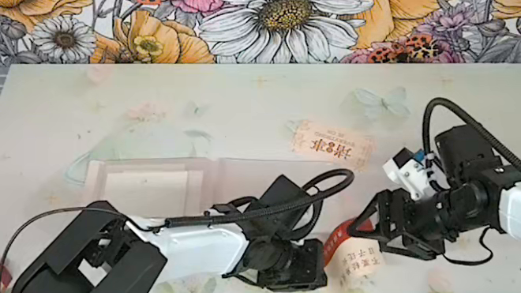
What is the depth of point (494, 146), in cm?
66.3
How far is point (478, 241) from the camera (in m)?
0.756
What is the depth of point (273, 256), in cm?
80.1
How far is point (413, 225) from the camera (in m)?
0.793
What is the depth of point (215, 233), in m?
0.663
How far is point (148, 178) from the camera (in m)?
1.059
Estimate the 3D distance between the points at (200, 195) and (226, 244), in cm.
35.1
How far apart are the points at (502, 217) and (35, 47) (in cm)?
96.3
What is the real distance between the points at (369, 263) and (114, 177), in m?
0.474
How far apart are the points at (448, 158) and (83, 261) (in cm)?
47.1
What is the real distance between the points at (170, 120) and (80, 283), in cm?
63.9
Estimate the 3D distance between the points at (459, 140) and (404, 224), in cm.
12.8
